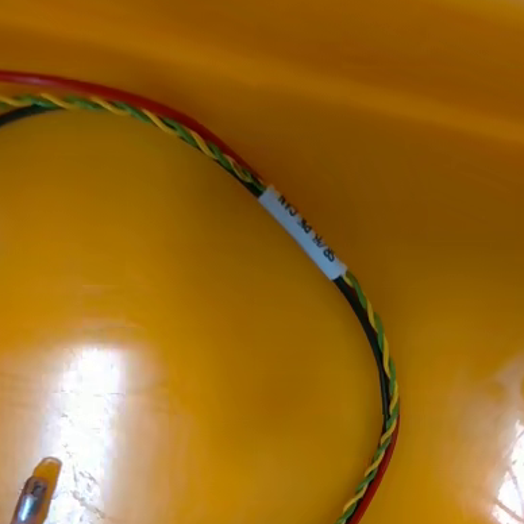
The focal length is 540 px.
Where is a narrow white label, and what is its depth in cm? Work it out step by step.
Location: (272, 200)
Edges: (265, 192), (341, 275)
Size in the image = sqrt((341 - 265)^2 + (275 - 192)^2) = 113 px
Real size: about 2.3 cm
Depth = focal length * real size / size in the image = 540 * 2.3 / 113 = 11.0 cm
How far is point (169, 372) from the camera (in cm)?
12.4
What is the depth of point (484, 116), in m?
0.110
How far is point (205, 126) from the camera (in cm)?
10.7
